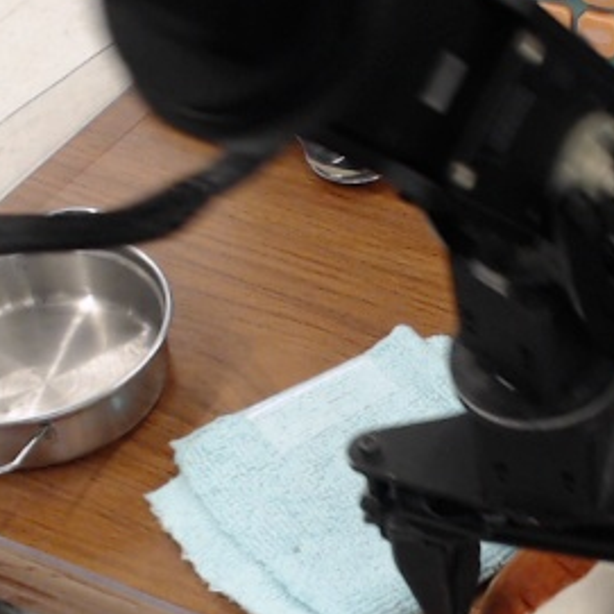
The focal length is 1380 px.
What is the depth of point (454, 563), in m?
0.364
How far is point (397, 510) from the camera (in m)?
0.350
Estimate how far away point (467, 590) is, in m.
0.385
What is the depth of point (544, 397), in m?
0.287
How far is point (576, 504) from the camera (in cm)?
32.2
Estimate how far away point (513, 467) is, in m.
0.317
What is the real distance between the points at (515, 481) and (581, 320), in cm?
5.7
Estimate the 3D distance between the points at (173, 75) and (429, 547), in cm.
19.3
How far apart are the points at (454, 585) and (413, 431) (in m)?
0.047
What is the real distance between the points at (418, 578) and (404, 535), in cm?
1.8
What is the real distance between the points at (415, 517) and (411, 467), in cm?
1.5
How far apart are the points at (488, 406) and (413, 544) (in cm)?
6.8
